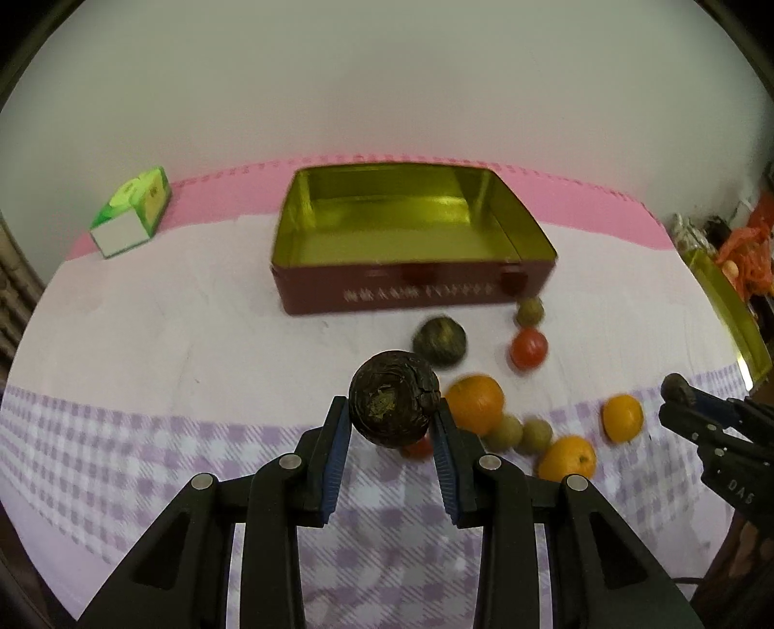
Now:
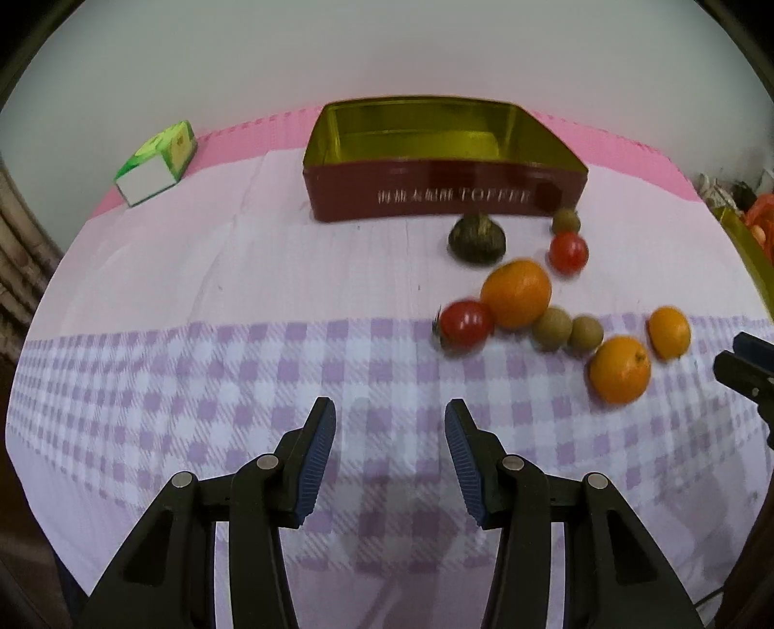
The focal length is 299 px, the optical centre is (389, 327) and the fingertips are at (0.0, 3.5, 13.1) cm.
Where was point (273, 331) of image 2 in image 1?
[250, 433]
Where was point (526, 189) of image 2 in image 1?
[491, 282]
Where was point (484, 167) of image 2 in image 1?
[449, 267]
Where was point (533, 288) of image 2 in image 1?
[487, 407]
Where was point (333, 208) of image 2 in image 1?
[301, 305]
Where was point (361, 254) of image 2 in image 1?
[329, 358]
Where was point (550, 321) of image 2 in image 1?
[502, 430]
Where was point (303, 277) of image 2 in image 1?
[274, 378]
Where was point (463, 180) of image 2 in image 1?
[427, 278]
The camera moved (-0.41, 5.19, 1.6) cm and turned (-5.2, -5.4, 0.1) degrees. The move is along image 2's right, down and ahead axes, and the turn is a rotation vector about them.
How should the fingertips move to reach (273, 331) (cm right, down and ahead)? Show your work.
Same point in image 1: (250, 433)
Lens distortion: too large to triangulate
Depth ≈ 17.3 cm
Right of the camera ≈ -7.1 cm
Down from the camera ≈ 0.2 cm
Offset = (right, down, depth) - fingertips = (-7.1, 0.2, 17.3) - (0.0, 3.5, 13.1) = (-7.1, -3.3, 4.2) cm
Would closing now pinch that exact spot? no
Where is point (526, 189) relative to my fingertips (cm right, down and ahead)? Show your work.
Same point in image 1: (491, 282)
Lens distortion: too large to triangulate
Depth ≈ 20.0 cm
Right of the camera ≈ 10.8 cm
Down from the camera ≈ -10.9 cm
Offset = (right, down, depth) - fingertips = (10.8, -10.9, 20.0) - (0.0, 3.5, 13.1) = (10.8, -14.4, 6.9) cm
Would closing now pinch that exact spot? no
